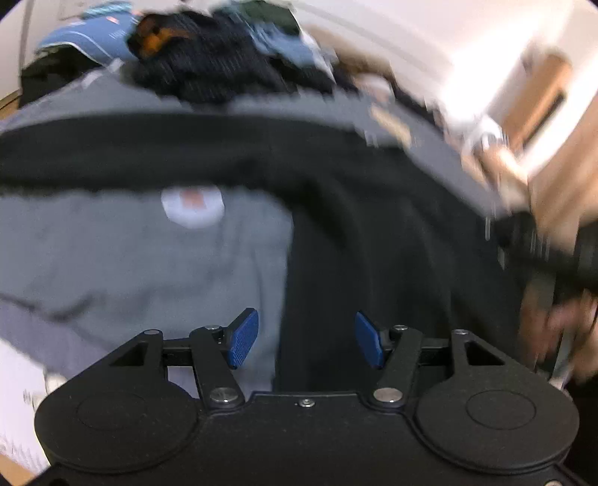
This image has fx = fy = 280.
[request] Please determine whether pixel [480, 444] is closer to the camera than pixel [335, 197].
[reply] yes
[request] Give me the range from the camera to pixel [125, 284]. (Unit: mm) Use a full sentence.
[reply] The distance between the lens and pixel [125, 284] is 211mm.
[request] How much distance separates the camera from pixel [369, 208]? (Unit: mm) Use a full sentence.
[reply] From the look of it, pixel [369, 208] is 431mm from the camera.
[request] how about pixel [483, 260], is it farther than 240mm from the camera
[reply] yes
